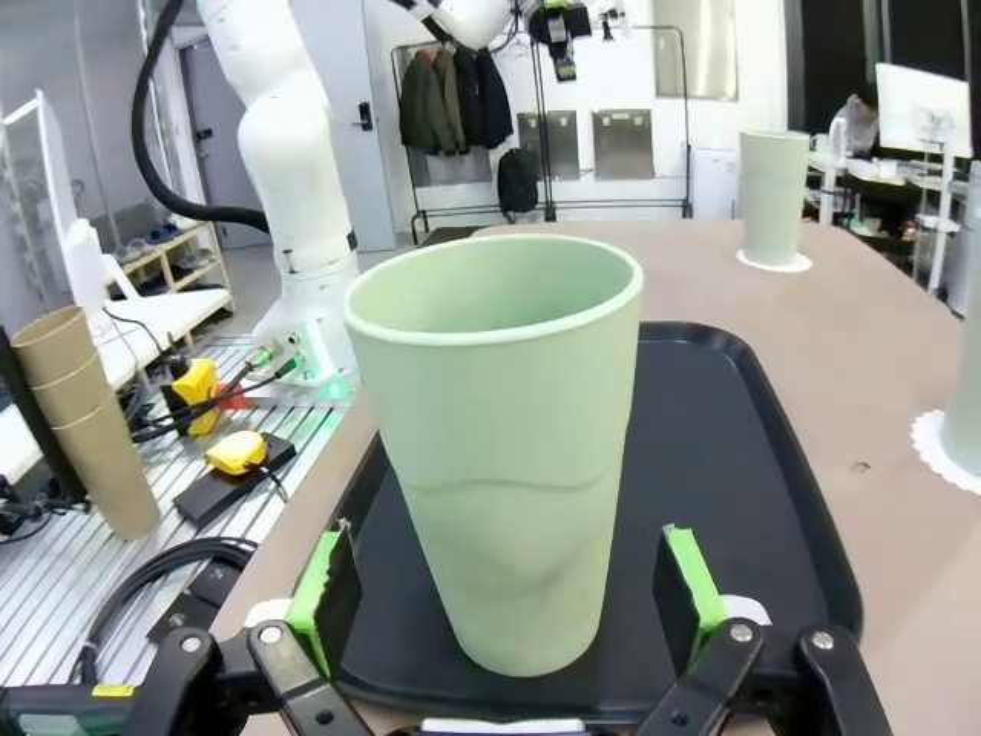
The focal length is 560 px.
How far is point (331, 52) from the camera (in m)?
3.372
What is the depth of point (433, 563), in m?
0.190
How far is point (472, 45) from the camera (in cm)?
80.0
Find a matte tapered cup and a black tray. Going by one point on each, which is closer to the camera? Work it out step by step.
Matte tapered cup: pixel (488, 341), depth ≈ 12.1 cm
Black tray: pixel (713, 460), depth ≈ 31.6 cm
Compare the depths: 12.1 < 31.6
Closer: matte tapered cup
